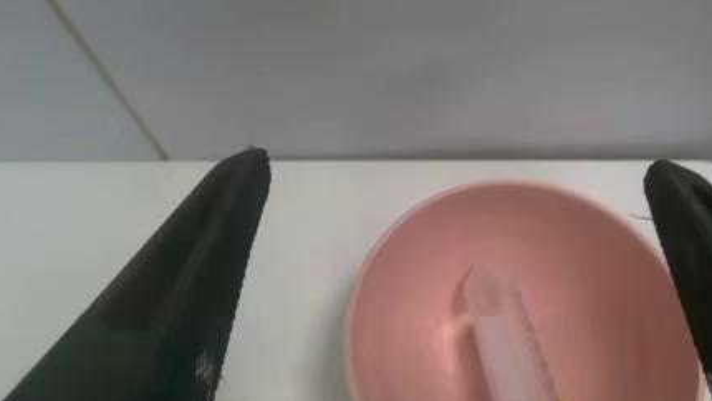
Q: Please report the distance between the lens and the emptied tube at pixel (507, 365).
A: roughly 0.269 metres
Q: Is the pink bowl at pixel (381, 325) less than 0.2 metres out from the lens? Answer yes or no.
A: no
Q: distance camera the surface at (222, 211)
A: roughly 0.101 metres
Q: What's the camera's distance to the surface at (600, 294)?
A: roughly 0.260 metres
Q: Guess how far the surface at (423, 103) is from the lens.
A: roughly 0.310 metres
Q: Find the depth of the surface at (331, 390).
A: roughly 0.290 metres
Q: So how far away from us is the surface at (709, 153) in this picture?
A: roughly 0.340 metres
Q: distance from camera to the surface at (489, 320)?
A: roughly 0.282 metres
